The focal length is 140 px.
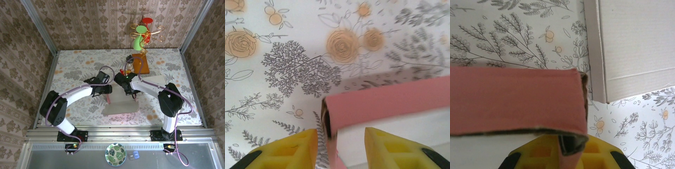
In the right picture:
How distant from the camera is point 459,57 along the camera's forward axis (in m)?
0.134

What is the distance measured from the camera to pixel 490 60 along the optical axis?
14.4 cm

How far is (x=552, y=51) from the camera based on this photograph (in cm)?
16.5

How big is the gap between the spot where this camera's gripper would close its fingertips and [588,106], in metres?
0.103

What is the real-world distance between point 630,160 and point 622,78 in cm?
15.4

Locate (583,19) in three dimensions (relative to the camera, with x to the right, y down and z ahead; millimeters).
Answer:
(25, -82, 175)

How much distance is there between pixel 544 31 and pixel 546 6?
1.10 inches

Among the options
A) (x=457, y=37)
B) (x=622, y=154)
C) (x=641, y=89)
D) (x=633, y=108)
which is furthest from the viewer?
(x=633, y=108)

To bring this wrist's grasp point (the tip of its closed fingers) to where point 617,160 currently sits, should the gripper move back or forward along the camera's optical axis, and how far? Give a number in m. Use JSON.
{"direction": "back", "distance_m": 0.037}

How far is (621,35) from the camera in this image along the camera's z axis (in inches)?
6.24

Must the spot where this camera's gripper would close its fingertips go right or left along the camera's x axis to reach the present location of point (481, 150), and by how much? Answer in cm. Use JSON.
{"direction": "left", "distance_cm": 9.2}

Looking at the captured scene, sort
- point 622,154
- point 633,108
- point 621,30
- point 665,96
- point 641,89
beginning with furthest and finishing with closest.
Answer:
1. point 665,96
2. point 633,108
3. point 641,89
4. point 621,30
5. point 622,154

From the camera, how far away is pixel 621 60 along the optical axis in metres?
0.163

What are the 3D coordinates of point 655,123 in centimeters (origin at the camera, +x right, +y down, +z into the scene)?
(16.4, 6.9, 24.0)

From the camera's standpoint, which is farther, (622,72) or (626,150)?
(626,150)

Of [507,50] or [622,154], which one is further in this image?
[507,50]

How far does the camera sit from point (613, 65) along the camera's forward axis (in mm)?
160

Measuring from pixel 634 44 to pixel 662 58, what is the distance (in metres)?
0.054

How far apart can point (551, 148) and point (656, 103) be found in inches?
9.25

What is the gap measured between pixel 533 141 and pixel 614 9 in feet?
0.514

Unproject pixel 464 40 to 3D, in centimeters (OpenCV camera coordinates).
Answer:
(-9.8, -4.3, 13.5)

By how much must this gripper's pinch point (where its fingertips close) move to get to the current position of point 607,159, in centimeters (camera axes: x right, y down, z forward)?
(1.7, -0.4, -3.6)

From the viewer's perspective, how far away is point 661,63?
18.7cm

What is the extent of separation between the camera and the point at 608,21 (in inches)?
5.95

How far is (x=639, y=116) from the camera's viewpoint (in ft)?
0.739

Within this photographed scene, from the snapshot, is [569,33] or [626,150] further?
[626,150]

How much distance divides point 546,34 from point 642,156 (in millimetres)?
254
